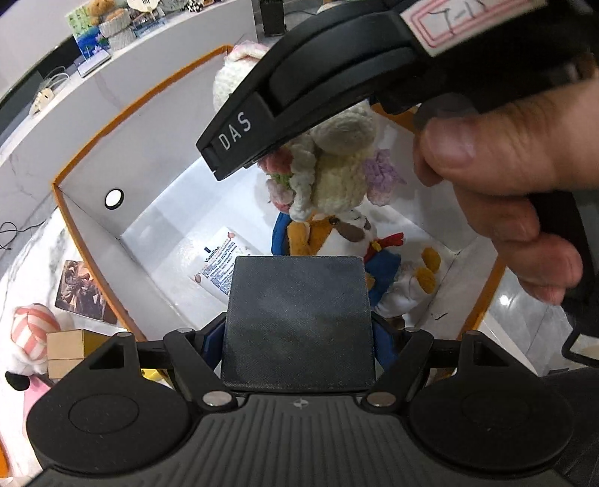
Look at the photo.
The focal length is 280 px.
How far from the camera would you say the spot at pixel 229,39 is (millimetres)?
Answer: 979 mm
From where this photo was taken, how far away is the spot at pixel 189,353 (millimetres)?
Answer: 82 mm
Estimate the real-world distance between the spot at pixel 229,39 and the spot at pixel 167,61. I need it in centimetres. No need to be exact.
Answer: 31 cm
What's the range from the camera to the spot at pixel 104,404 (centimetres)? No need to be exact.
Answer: 5 cm
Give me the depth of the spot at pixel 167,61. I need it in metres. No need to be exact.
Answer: 0.87 m
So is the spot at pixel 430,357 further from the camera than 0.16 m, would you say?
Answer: no
